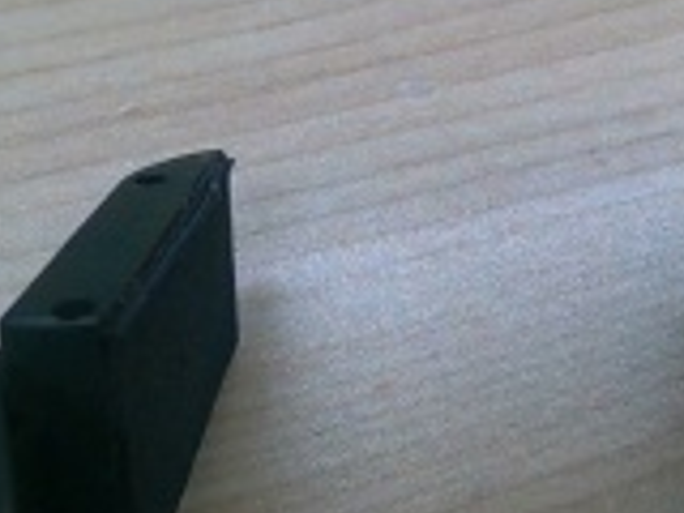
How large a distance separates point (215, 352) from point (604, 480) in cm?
4.4

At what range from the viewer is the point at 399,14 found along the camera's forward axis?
127 millimetres

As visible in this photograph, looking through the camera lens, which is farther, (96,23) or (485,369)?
(96,23)

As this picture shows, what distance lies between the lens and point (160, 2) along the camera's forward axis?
13.0 cm

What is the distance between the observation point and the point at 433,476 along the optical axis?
10.1cm

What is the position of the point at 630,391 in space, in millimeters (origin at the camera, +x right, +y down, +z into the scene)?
(32, 15, 103)

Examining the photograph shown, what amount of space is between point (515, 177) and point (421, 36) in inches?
0.99

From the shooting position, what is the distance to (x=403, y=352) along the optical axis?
0.107 metres

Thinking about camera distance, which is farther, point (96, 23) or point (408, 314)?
point (96, 23)

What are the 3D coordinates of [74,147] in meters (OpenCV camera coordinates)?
(-0.034, -0.014, 0.121)

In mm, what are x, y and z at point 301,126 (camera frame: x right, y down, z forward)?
(-5, -17, 121)

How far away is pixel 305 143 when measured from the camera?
0.391 ft

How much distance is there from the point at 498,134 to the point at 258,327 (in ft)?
0.128

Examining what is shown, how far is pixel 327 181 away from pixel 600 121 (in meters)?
0.036

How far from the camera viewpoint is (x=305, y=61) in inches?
4.91

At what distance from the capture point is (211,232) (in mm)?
86

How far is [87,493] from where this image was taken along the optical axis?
69 mm

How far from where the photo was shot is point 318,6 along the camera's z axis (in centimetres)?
12.9

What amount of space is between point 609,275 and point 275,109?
48 millimetres
